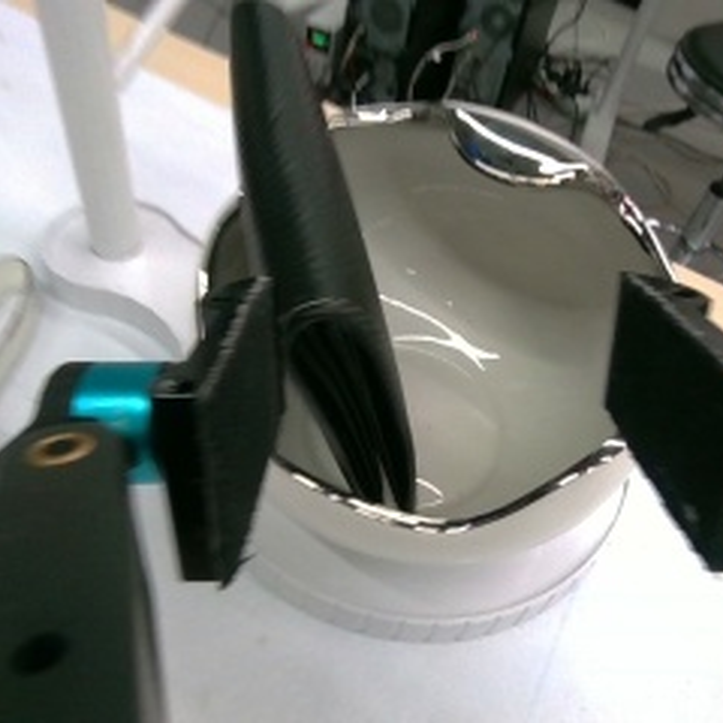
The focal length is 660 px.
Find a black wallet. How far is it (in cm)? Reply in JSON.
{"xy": [305, 245], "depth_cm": 13.3}
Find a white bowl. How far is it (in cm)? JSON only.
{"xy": [510, 320], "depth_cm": 22.3}
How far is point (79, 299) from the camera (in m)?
0.26
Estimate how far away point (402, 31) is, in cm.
141.0
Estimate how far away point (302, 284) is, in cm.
12.6
